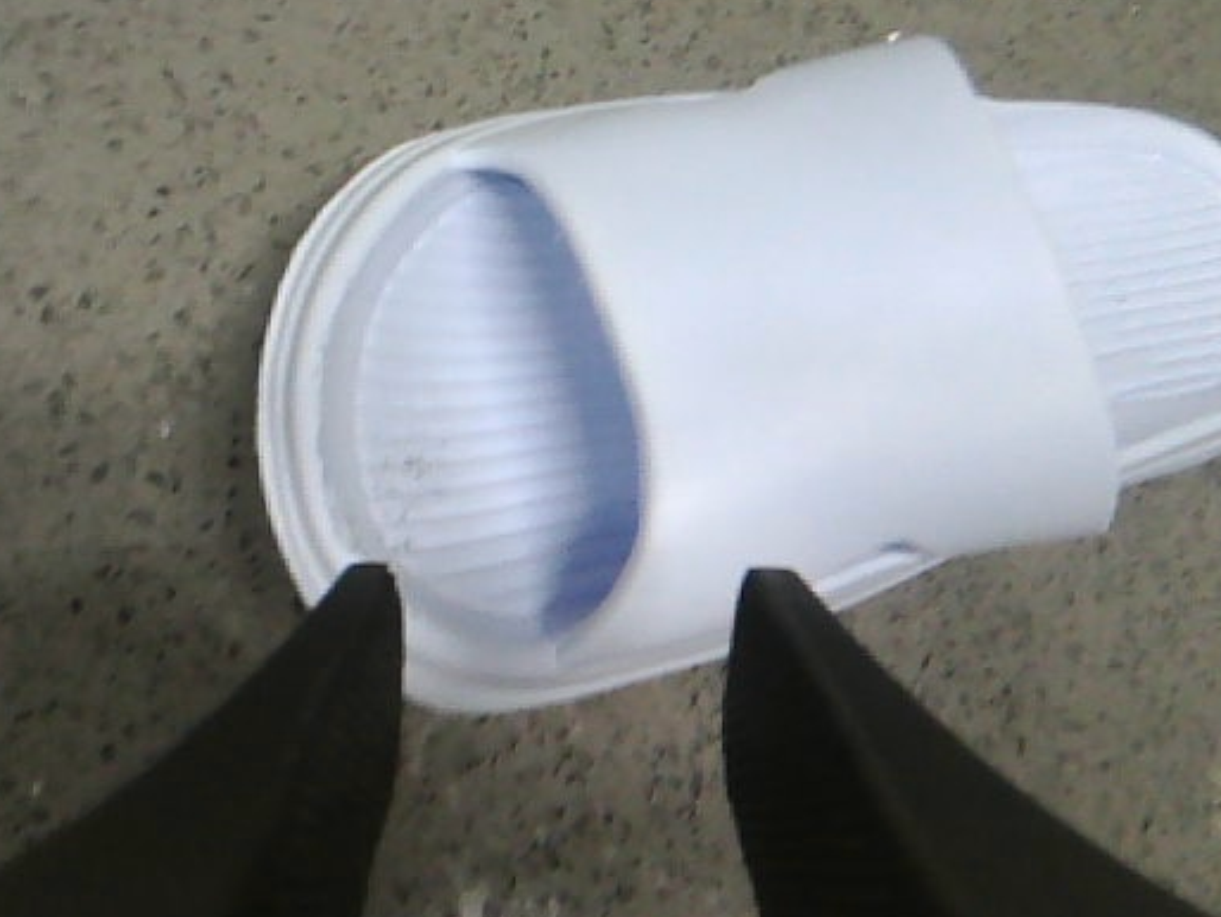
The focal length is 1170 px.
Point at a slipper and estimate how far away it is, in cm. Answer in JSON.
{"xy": [863, 321], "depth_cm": 17.8}
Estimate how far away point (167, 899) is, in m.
0.061
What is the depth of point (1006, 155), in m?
0.194
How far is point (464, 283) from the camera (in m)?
0.187
